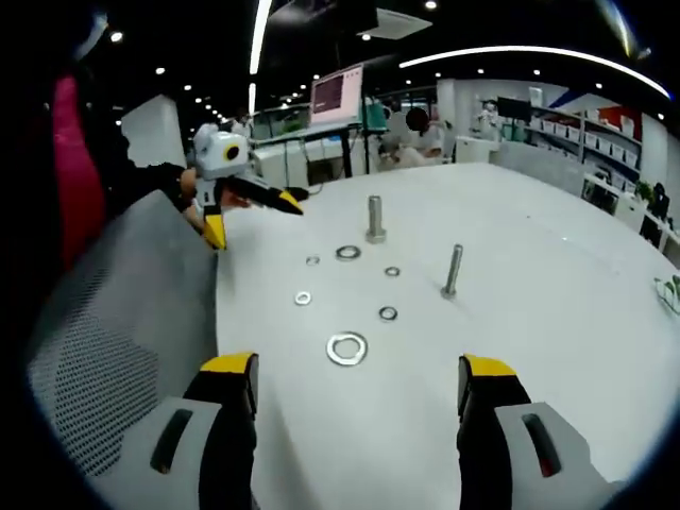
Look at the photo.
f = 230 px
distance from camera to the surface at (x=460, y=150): 280 cm.
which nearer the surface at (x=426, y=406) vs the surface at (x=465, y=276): The surface at (x=426, y=406).
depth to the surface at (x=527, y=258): 26 cm.
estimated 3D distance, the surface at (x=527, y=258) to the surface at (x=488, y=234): 8 cm.
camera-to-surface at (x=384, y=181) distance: 62 cm.
